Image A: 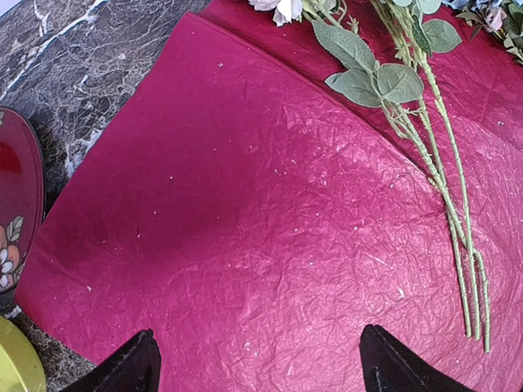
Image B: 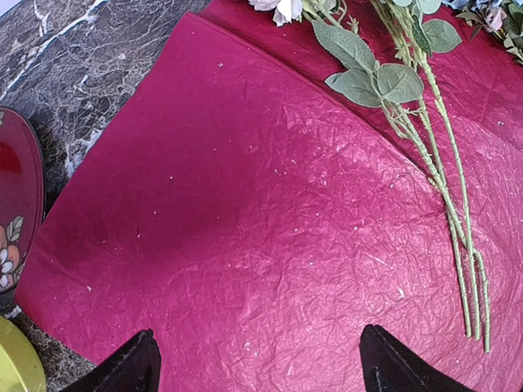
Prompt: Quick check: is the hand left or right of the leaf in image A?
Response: Left.

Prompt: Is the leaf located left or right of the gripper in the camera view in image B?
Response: Right.

